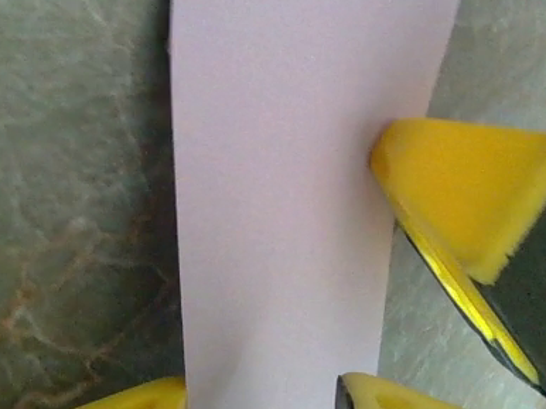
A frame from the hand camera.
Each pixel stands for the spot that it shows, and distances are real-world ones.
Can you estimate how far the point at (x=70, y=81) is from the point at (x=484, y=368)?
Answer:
I get 0.291 m.
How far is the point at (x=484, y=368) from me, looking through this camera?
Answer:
That's 0.305 m.
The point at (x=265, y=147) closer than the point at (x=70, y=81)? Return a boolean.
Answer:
False
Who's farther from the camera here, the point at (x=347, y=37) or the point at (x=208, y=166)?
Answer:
It would be the point at (x=347, y=37).
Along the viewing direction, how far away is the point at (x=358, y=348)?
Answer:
It's 0.167 m away.
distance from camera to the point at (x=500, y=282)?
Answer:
Approximately 0.110 m.
